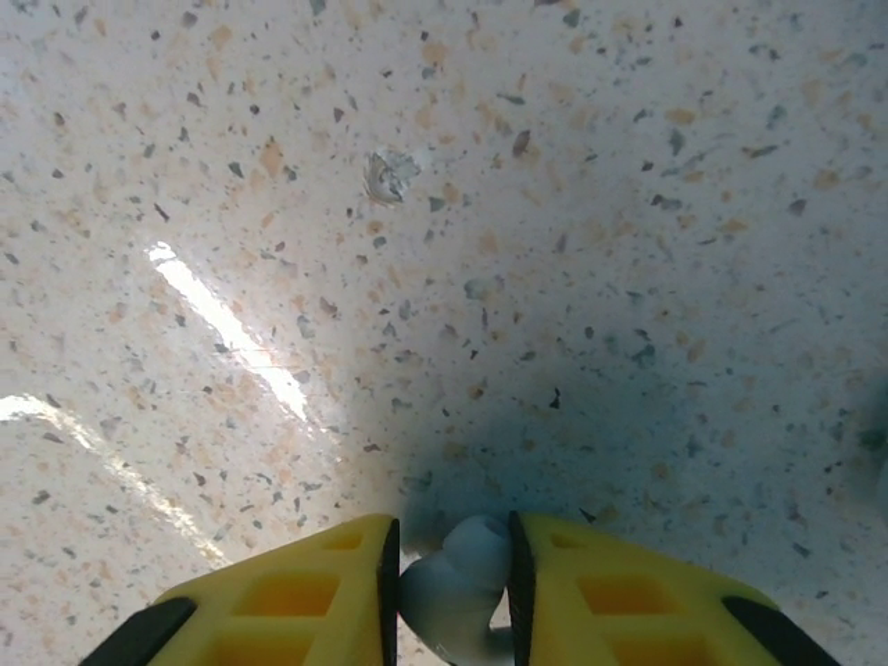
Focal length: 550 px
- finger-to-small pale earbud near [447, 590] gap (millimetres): 11
